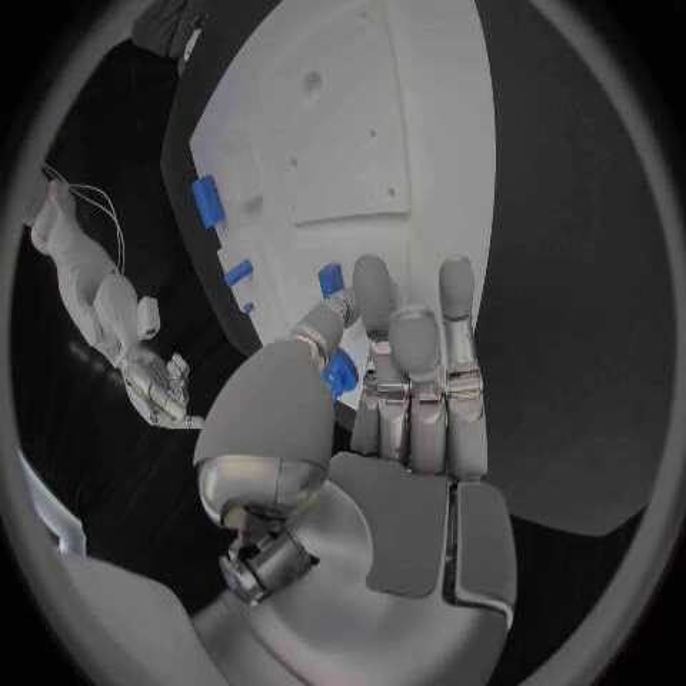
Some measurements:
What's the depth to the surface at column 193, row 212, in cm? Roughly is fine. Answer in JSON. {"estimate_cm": 29}
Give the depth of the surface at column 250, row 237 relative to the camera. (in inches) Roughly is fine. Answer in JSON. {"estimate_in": 8}
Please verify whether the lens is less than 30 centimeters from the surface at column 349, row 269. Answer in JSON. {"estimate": true}
